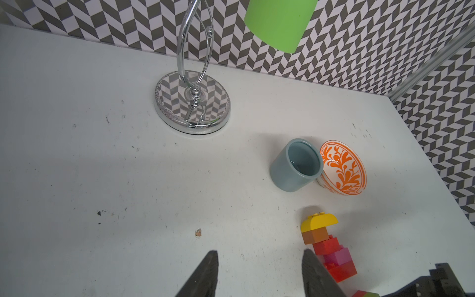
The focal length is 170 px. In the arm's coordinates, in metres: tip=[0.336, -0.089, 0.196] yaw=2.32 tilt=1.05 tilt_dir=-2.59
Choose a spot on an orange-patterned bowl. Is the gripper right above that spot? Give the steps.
Orange-patterned bowl: pixel (343, 167)
Spot straight below the gripper: (212, 263)
Offset right in the image ≈ 0.272 m
Offset up in the image ≈ 0.179 m
Image right, in the arm's axes = (cos(yaw), sin(yaw)) = (cos(2.32), sin(2.32)) = (-0.681, 0.732)
Image up, in the arm's axes = (-sin(yaw), cos(yaw)) = (-0.732, -0.681)
Move = offset right * image right + offset up * image up = 0.272 * (-0.681, 0.732) + 0.179 * (-0.732, -0.681) = (-0.316, 0.077) m
New position = tip + move = (0.336, -0.089) + (-0.316, 0.077) = (0.020, -0.012) m
Length of the move = sqrt((-0.316)^2 + 0.077^2) = 0.325 m
Lined up (within 0.02 m)? 0.325 >= 0.02, so no
